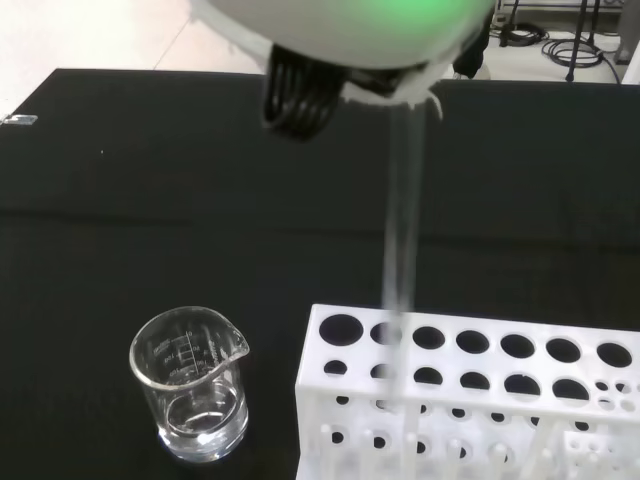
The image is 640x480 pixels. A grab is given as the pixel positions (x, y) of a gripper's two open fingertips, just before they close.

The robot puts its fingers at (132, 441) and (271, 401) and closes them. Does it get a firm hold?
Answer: No

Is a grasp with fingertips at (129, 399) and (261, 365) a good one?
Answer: Yes

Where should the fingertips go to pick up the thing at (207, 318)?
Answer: [[127, 393], [258, 351]]

